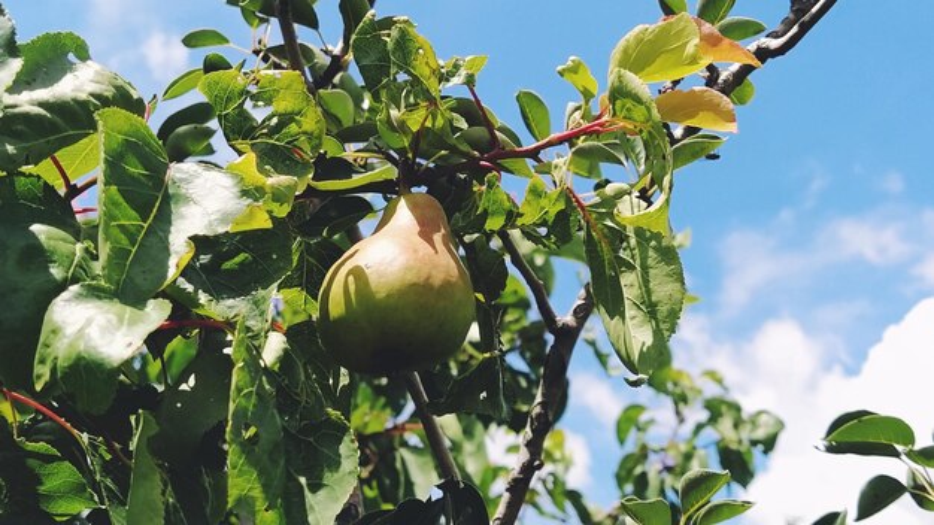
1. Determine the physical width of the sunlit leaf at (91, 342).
Maybe 4.1cm.
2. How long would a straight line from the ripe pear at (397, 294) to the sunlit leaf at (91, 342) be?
Just about 15.5cm.
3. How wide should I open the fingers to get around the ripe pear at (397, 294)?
It's about 7.0cm across.
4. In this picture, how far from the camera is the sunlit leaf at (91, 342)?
67.9cm from the camera.
